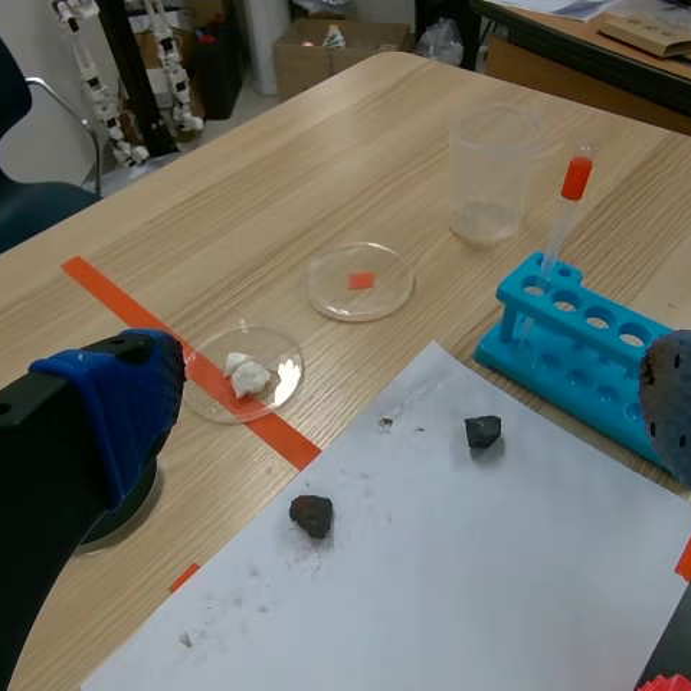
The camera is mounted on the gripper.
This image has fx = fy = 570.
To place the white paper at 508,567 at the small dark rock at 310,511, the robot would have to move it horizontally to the left in the image.
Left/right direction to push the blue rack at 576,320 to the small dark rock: left.
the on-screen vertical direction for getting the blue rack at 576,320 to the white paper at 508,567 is down
